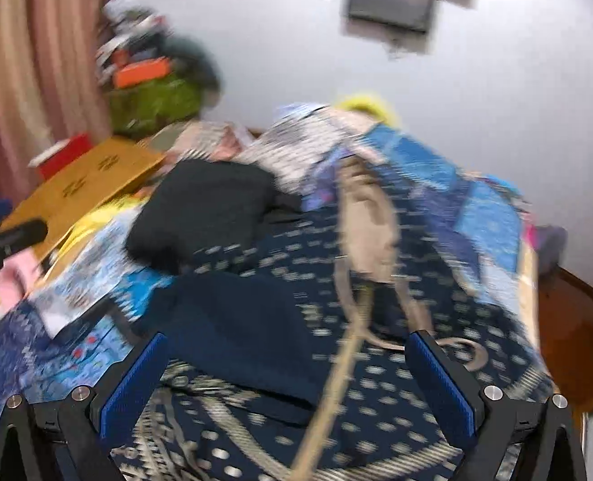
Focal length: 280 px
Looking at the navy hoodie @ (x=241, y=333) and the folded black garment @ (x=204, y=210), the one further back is the folded black garment.
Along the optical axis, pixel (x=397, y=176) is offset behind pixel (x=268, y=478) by 42.7 centimetres.
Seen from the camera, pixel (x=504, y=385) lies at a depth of 19.9 centimetres.
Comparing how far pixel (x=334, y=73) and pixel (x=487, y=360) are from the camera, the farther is pixel (x=334, y=73).
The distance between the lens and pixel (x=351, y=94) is 125.1 centimetres.
